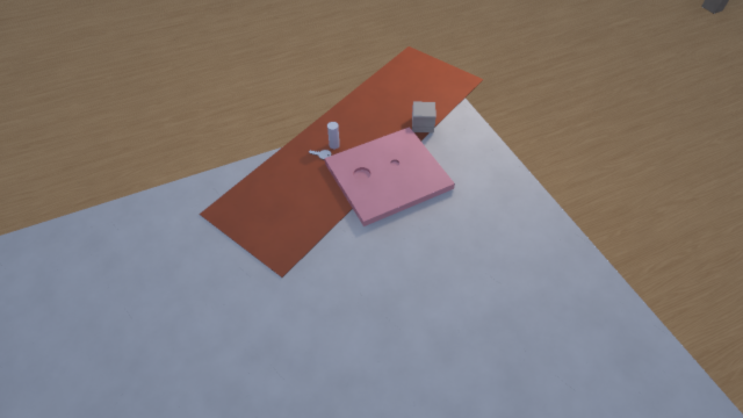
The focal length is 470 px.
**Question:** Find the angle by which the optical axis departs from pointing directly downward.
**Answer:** About 37 degrees

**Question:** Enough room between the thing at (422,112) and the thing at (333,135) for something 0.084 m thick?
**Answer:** Yep

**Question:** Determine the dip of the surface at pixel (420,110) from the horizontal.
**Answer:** About 3 degrees

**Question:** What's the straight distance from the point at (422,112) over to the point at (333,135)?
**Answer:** About 0.182 m

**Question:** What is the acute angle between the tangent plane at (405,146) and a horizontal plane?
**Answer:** About 0 degrees

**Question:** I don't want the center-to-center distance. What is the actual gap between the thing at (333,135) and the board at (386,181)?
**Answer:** About 0.026 m

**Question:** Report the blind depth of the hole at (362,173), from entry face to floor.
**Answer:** About 0.007 m

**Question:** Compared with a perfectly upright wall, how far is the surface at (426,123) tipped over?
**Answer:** About 0 degrees

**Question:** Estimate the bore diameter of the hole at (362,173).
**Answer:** About 0.032 m

